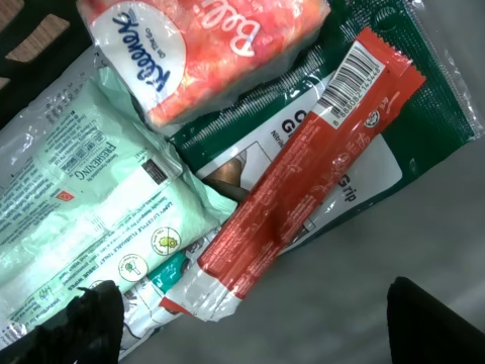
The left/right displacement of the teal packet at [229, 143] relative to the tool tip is 1.4 centimeters left.
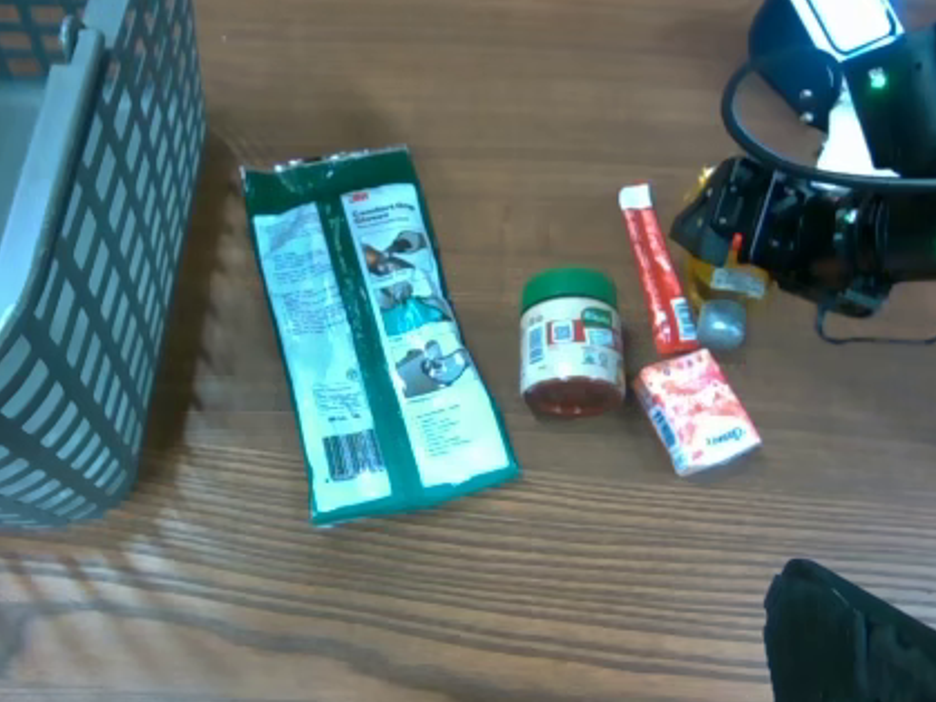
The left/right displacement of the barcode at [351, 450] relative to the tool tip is 2.6 centimeters left.
